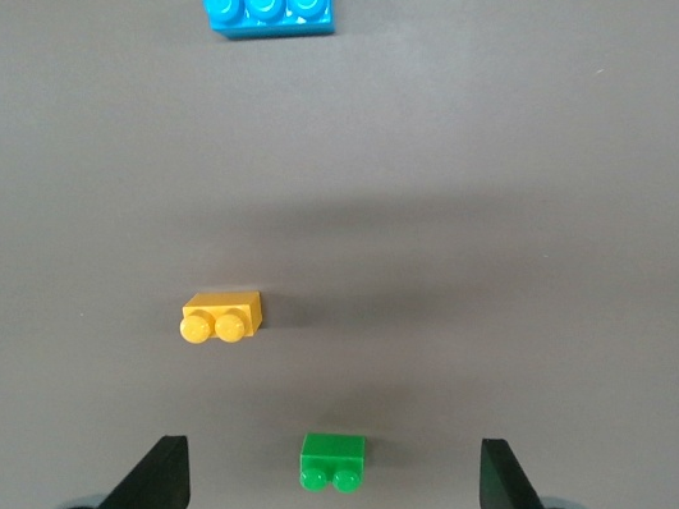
estimated depth of the spot at x=455, y=76: 42.1 cm.
sensor-to-spot at x=371, y=154 distance: 44.5 cm.
distance from camera to the spot at x=306, y=421: 52.5 cm.
depth reading for the spot at x=24, y=106: 45.7 cm.
sensor-to-spot at x=86, y=223 distance: 48.2 cm.
distance from camera to the spot at x=574, y=257: 45.5 cm.
distance camera to the spot at x=639, y=1: 39.4 cm.
estimated 3D distance, the spot at x=371, y=154 to the spot at x=86, y=223: 27.8 cm.
